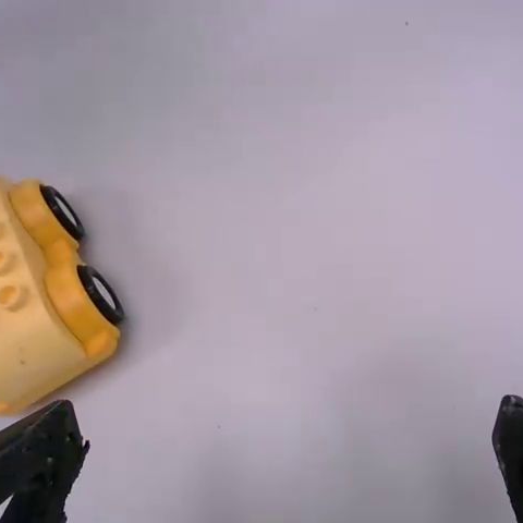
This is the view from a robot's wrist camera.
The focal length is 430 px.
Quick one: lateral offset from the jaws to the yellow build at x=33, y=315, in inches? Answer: Left: 3.4 in.
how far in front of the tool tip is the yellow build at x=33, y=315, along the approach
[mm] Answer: 52 mm.
